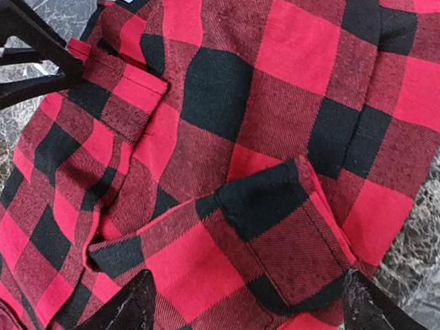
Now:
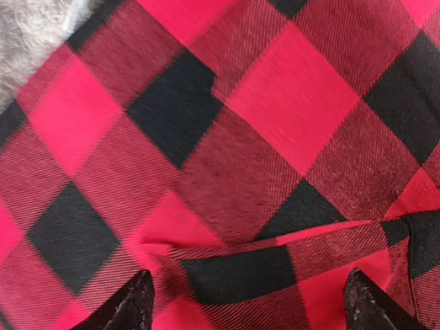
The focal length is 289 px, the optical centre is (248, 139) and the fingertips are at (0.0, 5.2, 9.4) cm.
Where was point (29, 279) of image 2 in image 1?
[33, 264]
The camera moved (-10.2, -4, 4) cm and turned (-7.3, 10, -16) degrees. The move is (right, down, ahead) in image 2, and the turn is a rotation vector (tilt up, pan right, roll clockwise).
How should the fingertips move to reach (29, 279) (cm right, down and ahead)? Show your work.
Match in image 1: (33, 264)
Lens distortion: too large to triangulate
Estimated depth ≈ 9.3 cm
Right of the camera ≈ -9.8 cm
Down from the camera ≈ 6.2 cm
Offset = (right, down, depth) − fingertips = (-9.8, 6.2, 9.3) − (0.0, 5.2, 9.4) = (-9.8, 1.0, -0.1) cm
Would closing now pinch that exact spot? no
